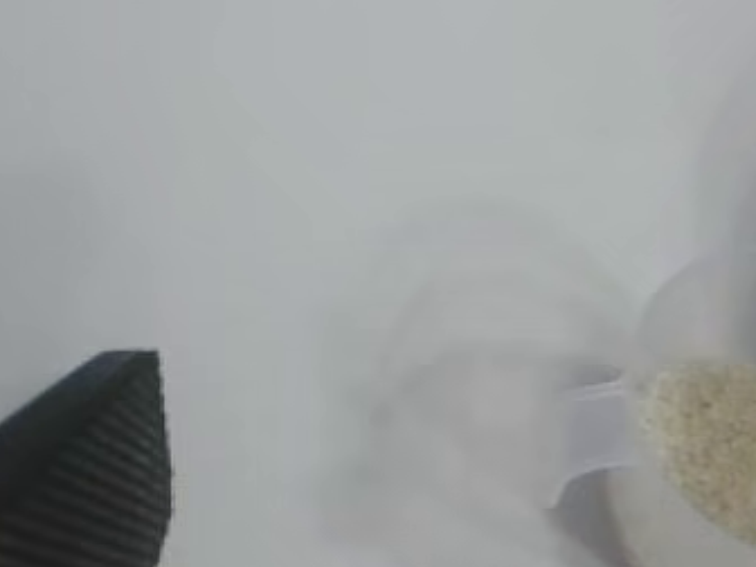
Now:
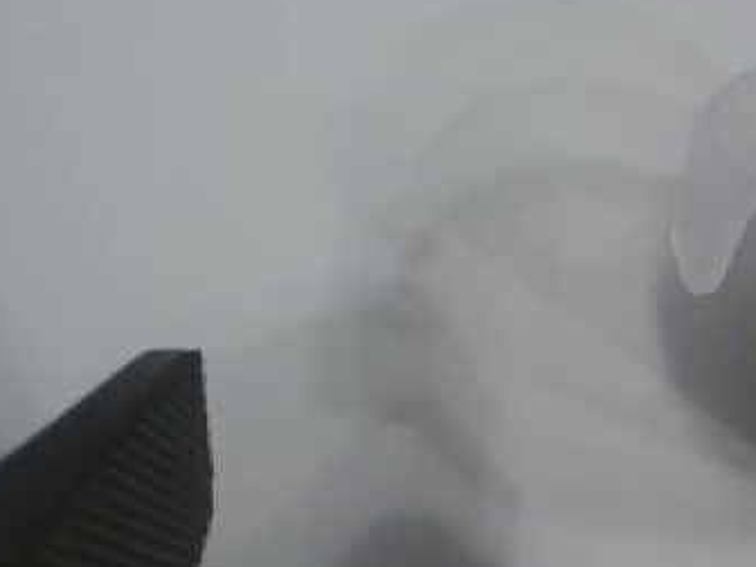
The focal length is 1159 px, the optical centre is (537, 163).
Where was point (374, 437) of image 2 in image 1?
[350, 560]
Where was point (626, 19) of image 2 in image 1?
[534, 219]
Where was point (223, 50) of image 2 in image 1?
[238, 252]
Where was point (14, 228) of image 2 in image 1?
hidden
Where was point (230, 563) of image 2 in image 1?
out of view
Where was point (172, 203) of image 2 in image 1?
[206, 381]
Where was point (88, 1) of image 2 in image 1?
[136, 209]
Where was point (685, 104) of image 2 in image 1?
[572, 293]
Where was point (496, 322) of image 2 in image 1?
[433, 473]
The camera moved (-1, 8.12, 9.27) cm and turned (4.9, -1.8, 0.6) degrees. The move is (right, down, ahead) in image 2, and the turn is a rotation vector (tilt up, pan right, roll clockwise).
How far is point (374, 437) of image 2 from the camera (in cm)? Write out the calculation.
In image 1: (350, 560)
Lens distortion: small
Without the rotation = (350, 560) rotated by (-4.9, 1.8, -0.6) degrees = (386, 674)
Disparity in y = 674 - 437 = 237 px
Pixels from centre = 674 - 163 = 511 px
Depth = (focal length * move down - pixels from centre * move ahead) / disparity = (1159 * 8.12 - 511 * 9.27) / 237 = (9411.08 - 4736.97) / 237 = 4674.11 / 237 = 19.7 cm
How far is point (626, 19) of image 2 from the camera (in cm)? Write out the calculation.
In image 1: (534, 219)
Lens distortion: small
Without the rotation = (534, 219) rotated by (-4.9, 1.8, -0.6) degrees = (572, 319)
Disparity in y = 319 - 19 = 300 px
Pixels from centre = 319 - 163 = 156 px
Depth = (focal length * move down - pixels from centre * move ahead) / disparity = (1159 * 8.12 - 156 * 9.27) / 300 = (9411.08 - 1446.12) / 300 = 7964.96 / 300 = 26.5 cm
